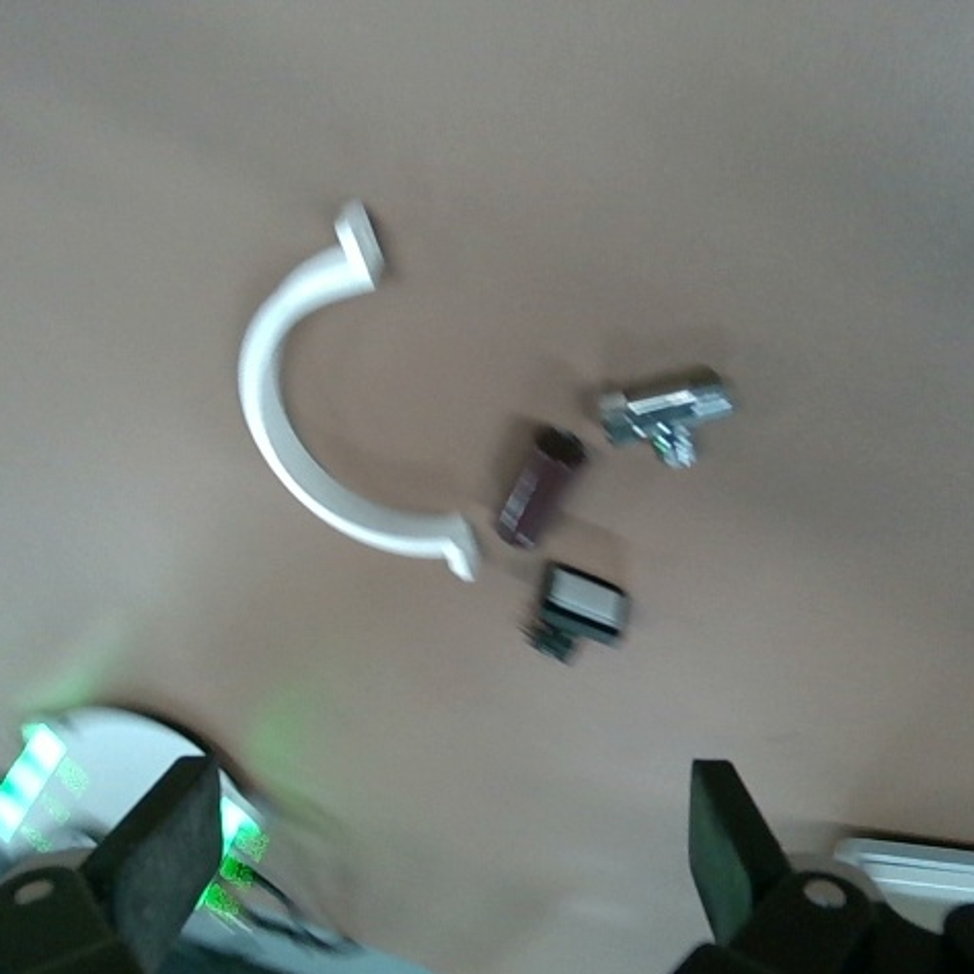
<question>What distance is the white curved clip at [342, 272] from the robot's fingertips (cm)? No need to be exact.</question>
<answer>26 centimetres</answer>
